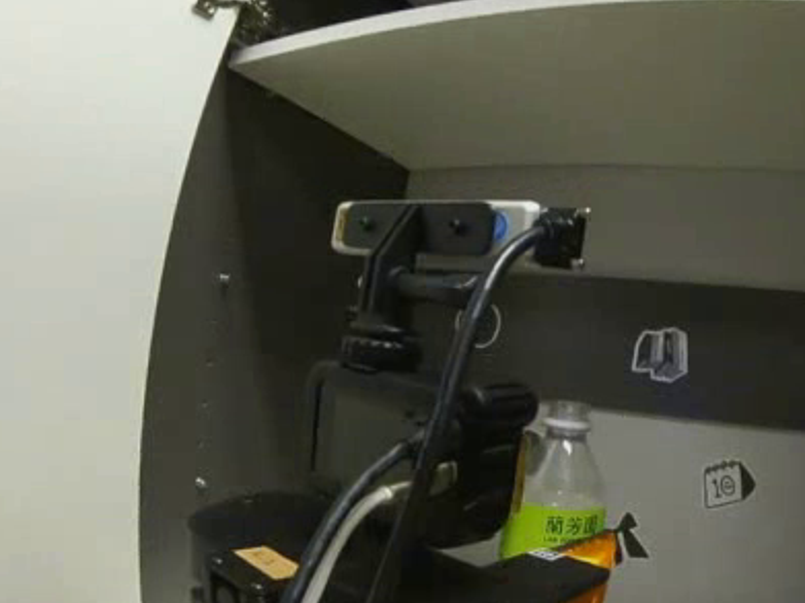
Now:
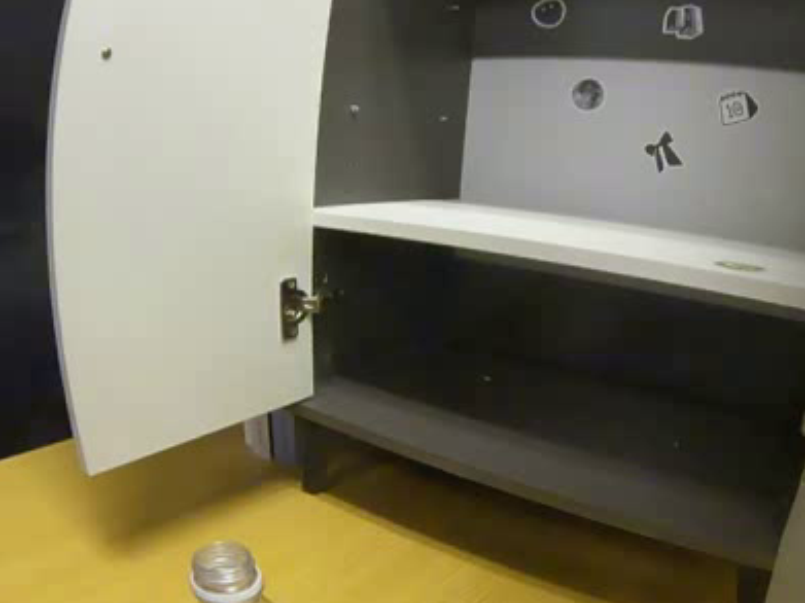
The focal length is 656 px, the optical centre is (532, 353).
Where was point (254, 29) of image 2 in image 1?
[26, 379]
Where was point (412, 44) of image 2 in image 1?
[285, 377]
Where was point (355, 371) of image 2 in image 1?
out of view
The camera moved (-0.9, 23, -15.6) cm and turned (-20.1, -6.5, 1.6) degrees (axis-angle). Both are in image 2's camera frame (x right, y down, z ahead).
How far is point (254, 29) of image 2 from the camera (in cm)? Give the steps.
Match in image 1: (26, 379)
Lens distortion: too large to triangulate
Depth: about 45.4 cm
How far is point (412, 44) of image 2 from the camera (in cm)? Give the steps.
Match in image 1: (285, 377)
Lens distortion: too large to triangulate
Depth: about 63.4 cm
